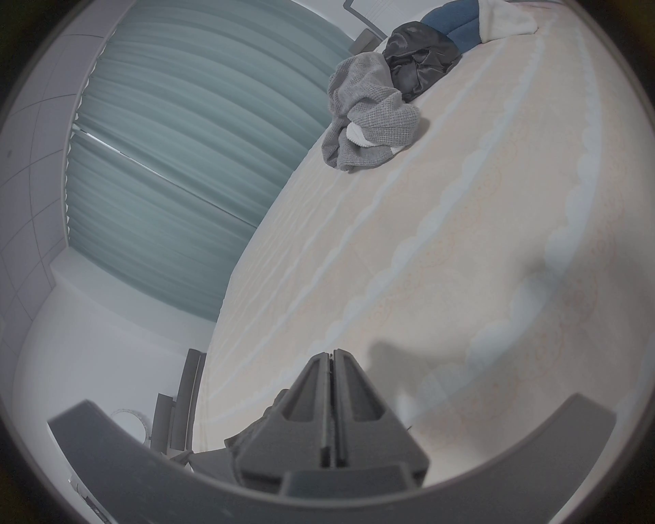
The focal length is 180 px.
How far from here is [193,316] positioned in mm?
2051

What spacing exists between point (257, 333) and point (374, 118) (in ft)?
1.200

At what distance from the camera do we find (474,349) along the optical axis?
0.062 m

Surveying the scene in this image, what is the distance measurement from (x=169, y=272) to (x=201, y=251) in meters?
0.579

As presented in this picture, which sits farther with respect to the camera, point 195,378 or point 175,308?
point 175,308

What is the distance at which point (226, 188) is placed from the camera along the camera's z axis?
4.216 feet

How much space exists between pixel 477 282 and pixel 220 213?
1728 millimetres

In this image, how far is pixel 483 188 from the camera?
8.6 centimetres

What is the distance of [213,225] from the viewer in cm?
144.5

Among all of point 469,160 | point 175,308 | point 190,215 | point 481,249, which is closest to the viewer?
point 481,249

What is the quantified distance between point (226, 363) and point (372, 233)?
495mm

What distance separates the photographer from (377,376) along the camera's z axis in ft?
0.314

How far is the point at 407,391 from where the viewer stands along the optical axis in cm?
7.7

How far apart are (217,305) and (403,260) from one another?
2.505 metres

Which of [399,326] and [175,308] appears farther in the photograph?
[175,308]

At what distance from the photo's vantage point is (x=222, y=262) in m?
1.680

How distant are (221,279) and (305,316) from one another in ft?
6.578

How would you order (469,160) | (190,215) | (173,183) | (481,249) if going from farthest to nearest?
(190,215), (173,183), (469,160), (481,249)

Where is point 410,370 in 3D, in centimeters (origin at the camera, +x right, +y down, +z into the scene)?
(4.6, 5.9, 8.2)

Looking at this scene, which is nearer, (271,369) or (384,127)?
(384,127)

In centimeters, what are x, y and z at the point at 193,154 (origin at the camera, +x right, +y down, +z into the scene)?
(-107.3, -87.0, 106.7)

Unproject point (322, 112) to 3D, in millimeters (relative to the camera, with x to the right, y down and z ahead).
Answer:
(-30, -1145, 1097)

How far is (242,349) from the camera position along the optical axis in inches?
12.99
